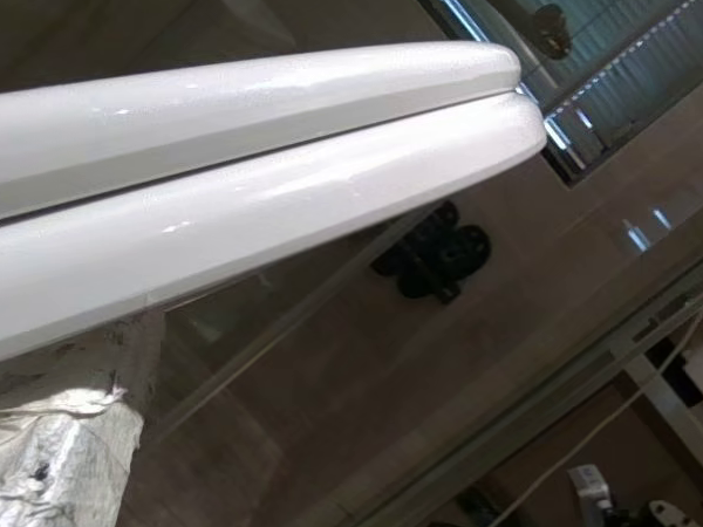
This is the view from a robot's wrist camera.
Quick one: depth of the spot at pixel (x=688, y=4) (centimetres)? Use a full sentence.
The spot at pixel (x=688, y=4) is at a depth of 156 centimetres.
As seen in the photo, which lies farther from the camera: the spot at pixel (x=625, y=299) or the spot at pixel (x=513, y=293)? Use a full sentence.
In terms of distance to the camera, between the spot at pixel (x=625, y=299) and the spot at pixel (x=513, y=293) the larger belongs to the spot at pixel (x=513, y=293).
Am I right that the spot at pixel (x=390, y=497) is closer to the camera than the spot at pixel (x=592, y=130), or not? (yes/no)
yes
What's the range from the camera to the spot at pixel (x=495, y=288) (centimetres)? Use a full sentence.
The estimated depth of the spot at pixel (x=495, y=288) from the camera is 161 centimetres.
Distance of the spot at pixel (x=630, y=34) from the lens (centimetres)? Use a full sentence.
The image puts the spot at pixel (x=630, y=34) at a depth of 153 centimetres.
